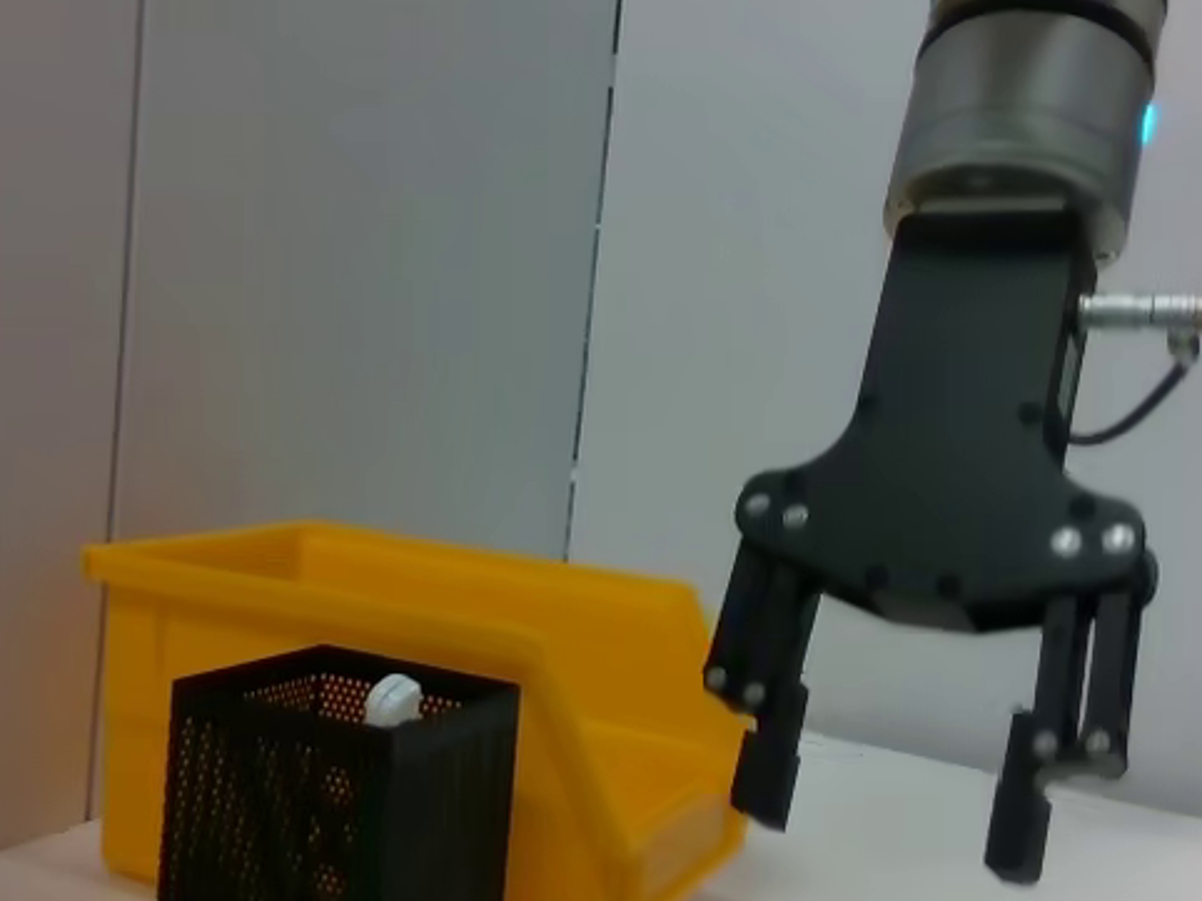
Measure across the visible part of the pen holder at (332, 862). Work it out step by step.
Physical size ~ 9.8 cm
Edges: (159, 853), (505, 879)
Size in pixels = sqrt((505 - 159)**2 + (879 - 853)**2) = 347 px
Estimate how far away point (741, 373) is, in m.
0.916
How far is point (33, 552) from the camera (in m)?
0.572
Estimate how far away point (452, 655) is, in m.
0.476
